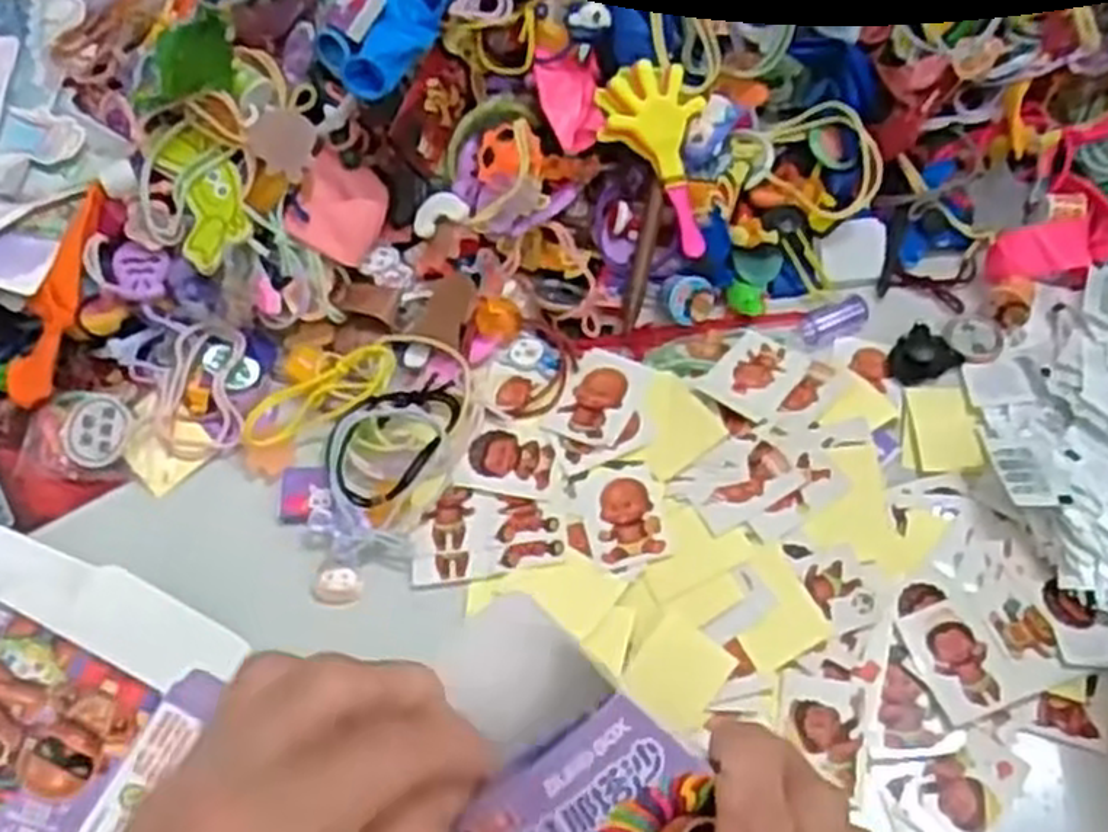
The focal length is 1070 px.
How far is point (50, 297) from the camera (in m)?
0.433
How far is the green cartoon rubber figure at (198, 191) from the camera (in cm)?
44.1
